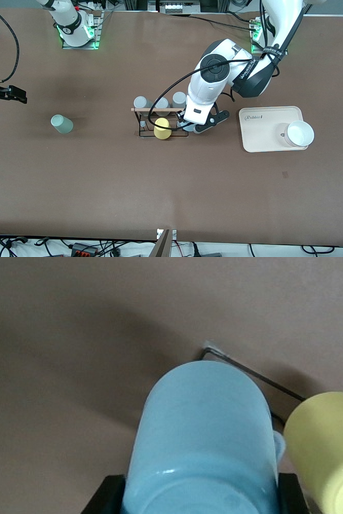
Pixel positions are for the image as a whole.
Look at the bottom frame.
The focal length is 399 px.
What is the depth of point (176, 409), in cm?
16.4
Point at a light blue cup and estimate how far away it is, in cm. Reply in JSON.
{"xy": [204, 485], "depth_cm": 12.8}
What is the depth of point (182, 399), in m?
0.171
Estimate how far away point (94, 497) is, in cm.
13.9
